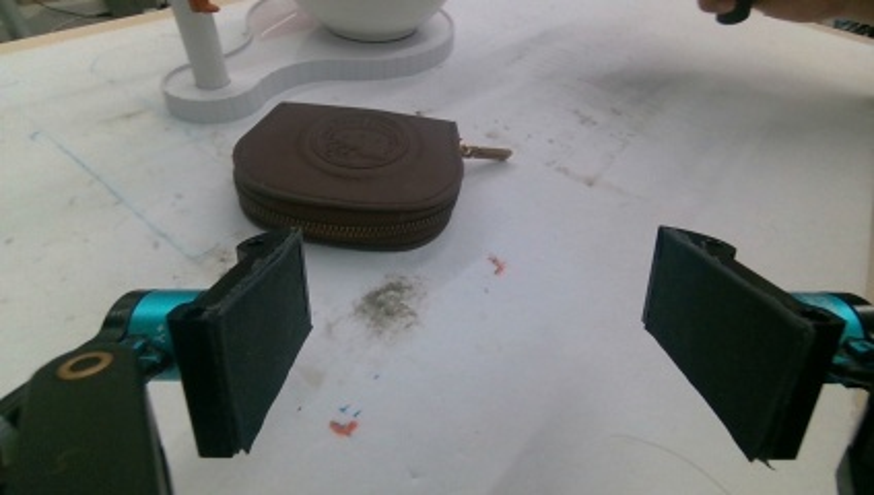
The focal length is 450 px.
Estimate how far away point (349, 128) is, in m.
0.229
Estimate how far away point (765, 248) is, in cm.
23.7
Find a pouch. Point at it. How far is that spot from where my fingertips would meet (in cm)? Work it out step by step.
Where the fingertips would meet: pixel (475, 277), depth ≈ 11.4 cm
Pouch: pixel (349, 174), depth ≈ 20.3 cm
Forward = object depth - fingertip depth = 20.3 - 11.4 = 8.9 cm
Right of the fingertips ≈ -4.9 cm
Down from the fingertips ≈ -4.1 cm
Distance = √(forward² + right² + down²) = √(8.9² + (-4.9)² + (-4.1)²) = 11.0 cm
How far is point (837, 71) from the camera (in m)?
0.430
